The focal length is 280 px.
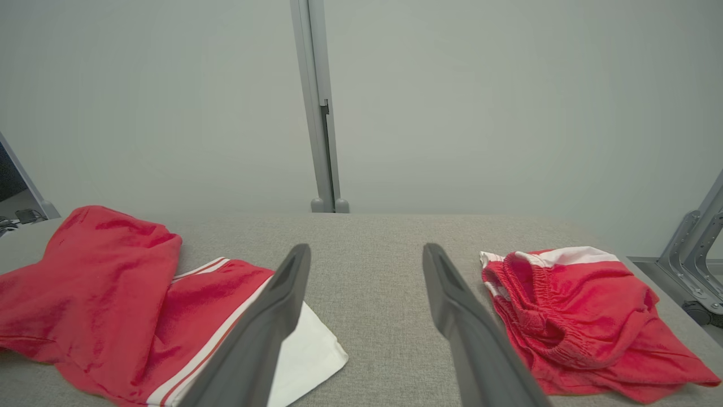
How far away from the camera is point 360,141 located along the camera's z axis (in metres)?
0.721

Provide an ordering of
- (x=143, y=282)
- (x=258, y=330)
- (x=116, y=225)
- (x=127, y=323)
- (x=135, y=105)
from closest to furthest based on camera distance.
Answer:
(x=258, y=330) → (x=127, y=323) → (x=143, y=282) → (x=116, y=225) → (x=135, y=105)

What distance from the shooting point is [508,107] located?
2.087 ft

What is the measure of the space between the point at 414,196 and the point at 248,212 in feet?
1.626

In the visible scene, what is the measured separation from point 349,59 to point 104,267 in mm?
598

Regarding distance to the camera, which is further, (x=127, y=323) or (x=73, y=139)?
(x=73, y=139)

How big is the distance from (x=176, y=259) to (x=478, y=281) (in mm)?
360

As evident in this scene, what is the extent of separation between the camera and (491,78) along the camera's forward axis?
0.614 metres

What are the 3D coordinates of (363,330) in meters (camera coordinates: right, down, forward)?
(0.005, 0.103, 0.262)

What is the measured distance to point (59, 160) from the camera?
85.5 centimetres

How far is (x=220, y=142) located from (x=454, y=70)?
629 millimetres

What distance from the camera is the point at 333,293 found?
305 mm

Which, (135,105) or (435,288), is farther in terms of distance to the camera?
(135,105)

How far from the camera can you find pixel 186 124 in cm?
75.6

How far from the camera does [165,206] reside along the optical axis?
0.903 metres

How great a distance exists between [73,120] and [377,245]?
0.997m

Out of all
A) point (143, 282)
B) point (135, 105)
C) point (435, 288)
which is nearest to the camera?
point (435, 288)

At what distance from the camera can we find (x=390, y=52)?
2.018ft

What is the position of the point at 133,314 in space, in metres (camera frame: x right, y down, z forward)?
(-0.206, 0.086, 0.250)

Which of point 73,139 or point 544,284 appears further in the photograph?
point 73,139

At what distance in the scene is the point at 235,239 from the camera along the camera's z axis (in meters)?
0.408

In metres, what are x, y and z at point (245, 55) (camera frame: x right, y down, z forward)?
(-0.265, -0.394, 0.656)

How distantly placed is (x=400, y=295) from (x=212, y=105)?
0.712 meters
